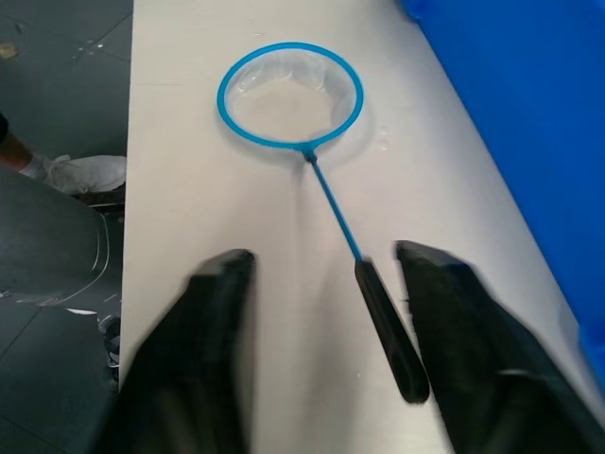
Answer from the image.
From this vantage point, how far off is the spot at pixel (561, 306)? [mm] Reply in plain English.
Around 177mm.
How far does the spot at pixel (302, 312) lie from the point of view of this shot? [mm] Reply in plain English.
171mm from the camera.
Is the spot at pixel (278, 127) nearer the camera than the spot at pixel (339, 425) is? Reply YES or NO.
NO.
How far away does the spot at pixel (221, 103) sit from the point where this was shot? [mm] Reply in plain English.
Looks like 208mm.
Judging by depth only, is the spot at pixel (319, 371) nearer to the viewer than the spot at pixel (482, 123)? Reply YES or NO.
YES.
Distance from the spot at pixel (561, 306) to the spot at pixel (339, 425)? [mm] Reply in plain English.
approx 120mm
